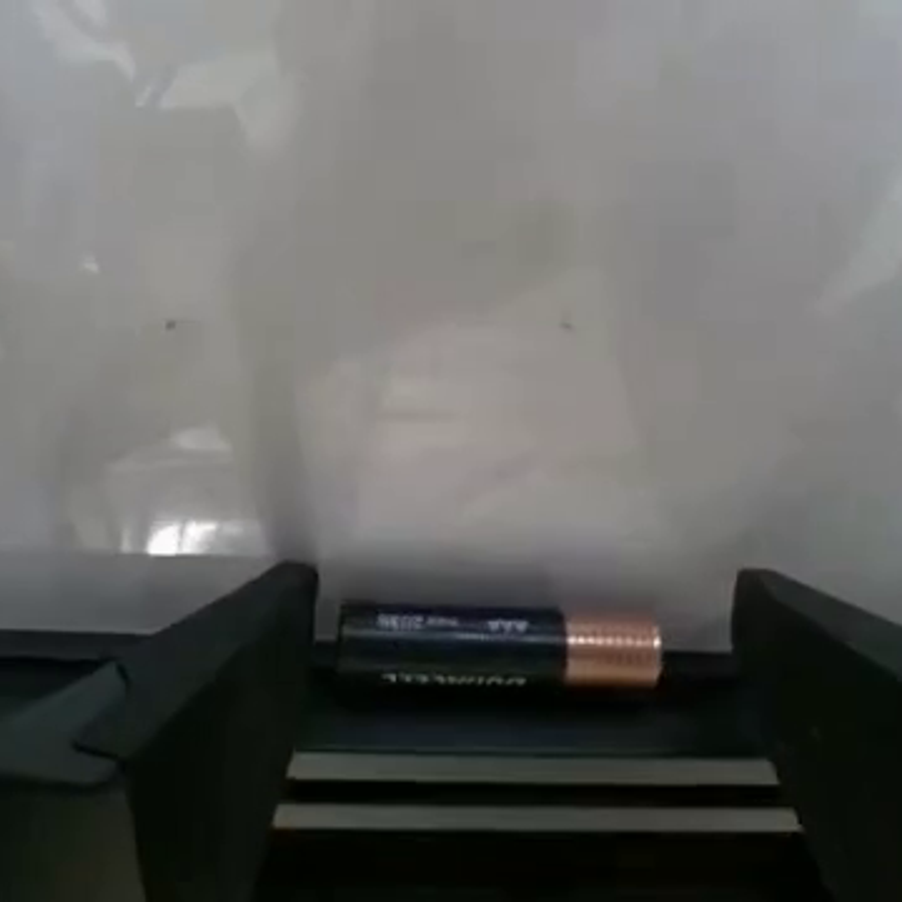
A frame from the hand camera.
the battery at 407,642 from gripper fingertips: 14 mm
